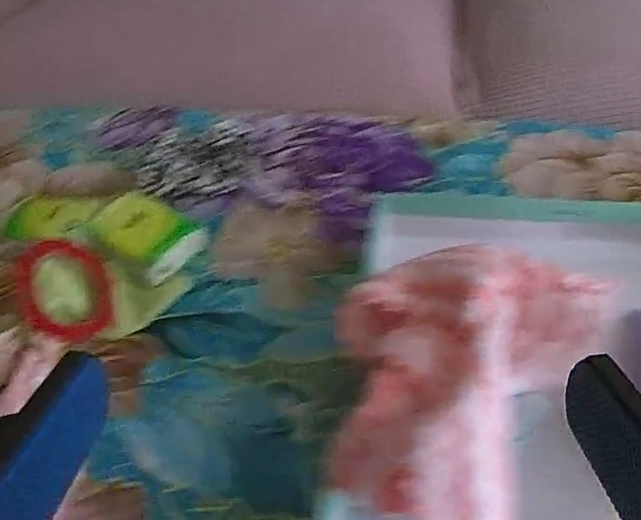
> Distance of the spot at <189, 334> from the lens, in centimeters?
Maybe 30.1 centimeters.
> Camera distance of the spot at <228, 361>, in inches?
11.3 inches.
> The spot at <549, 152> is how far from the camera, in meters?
0.386 meters from the camera.
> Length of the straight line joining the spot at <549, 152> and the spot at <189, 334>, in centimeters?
Estimated: 28.4 centimeters.
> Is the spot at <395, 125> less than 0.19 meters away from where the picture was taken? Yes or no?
no
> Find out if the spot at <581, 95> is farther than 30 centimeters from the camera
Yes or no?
yes
